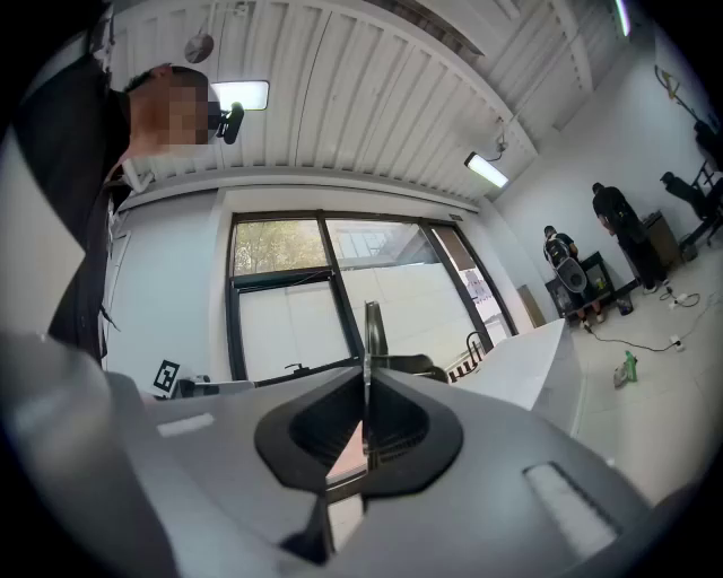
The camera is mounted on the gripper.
Query: Is the spot at pixel (x=482, y=215) farther from the camera than the spot at pixel (x=390, y=137)?
Result: Yes
Query: Depth-wise, the spot at pixel (x=311, y=141) or the spot at pixel (x=460, y=184): which comes first?
Result: The spot at pixel (x=311, y=141)
Query: Please compute the straight-line distance between the spot at pixel (x=450, y=234) and the spot at pixel (x=398, y=283). No need to be exact.
Result: 1.6 m
Query: Can you tell how far the spot at pixel (x=505, y=279) is from the camera? No need to be exact.
Result: 2.3 m
Query: Give the depth of the spot at pixel (x=450, y=234) relative to the camera. No need to be exact.
Result: 2.7 m
Query: how far away is the spot at pixel (x=460, y=184) from the spot at pixel (x=505, y=279)
No need to be exact.
Result: 1.7 m
Query: Estimate the camera's range to the spot at pixel (x=398, y=283). No need to be exact.
Result: 1.9 m
Query: How distant is the spot at pixel (x=482, y=215) from the spot at pixel (x=311, y=141)? No need to be exact.
Result: 3.2 m
